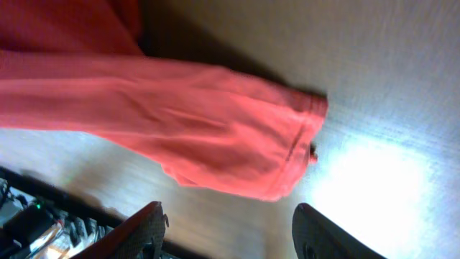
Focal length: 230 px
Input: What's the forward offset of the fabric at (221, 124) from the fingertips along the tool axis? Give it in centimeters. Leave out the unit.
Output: 14.6
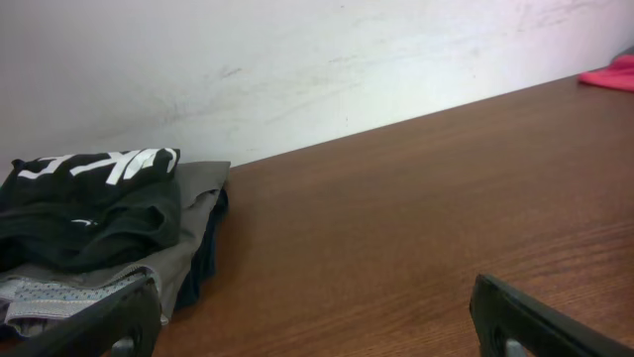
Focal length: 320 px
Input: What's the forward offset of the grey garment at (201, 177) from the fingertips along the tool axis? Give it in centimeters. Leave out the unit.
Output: 31.2
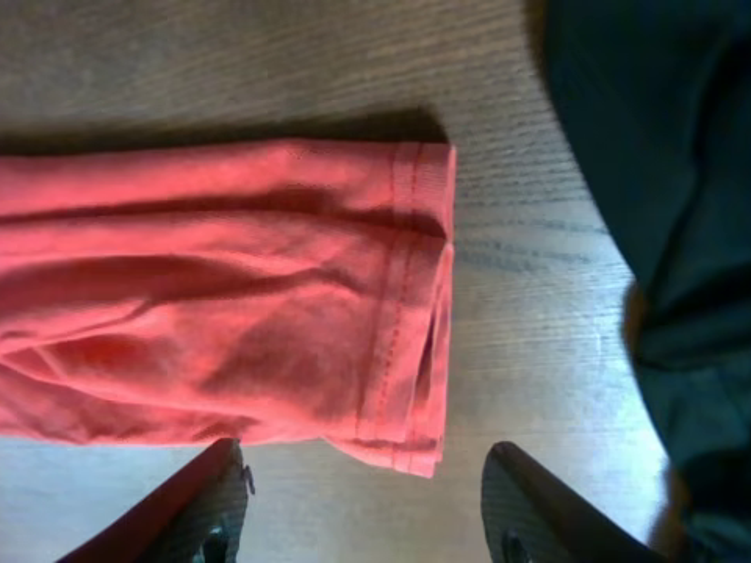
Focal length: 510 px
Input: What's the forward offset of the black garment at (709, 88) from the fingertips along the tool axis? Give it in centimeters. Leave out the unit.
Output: 5.4
